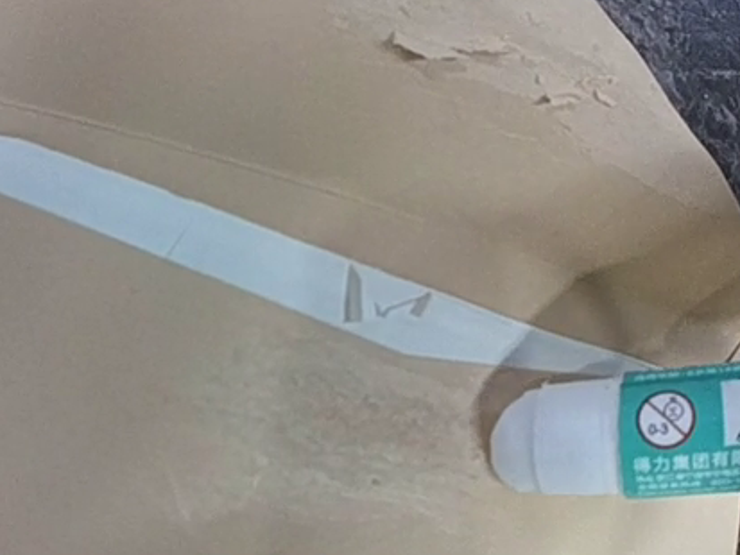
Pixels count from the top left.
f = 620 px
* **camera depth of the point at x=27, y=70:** 9 cm.
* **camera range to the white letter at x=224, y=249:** 11 cm.
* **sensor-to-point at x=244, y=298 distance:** 10 cm.
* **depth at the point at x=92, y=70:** 9 cm.
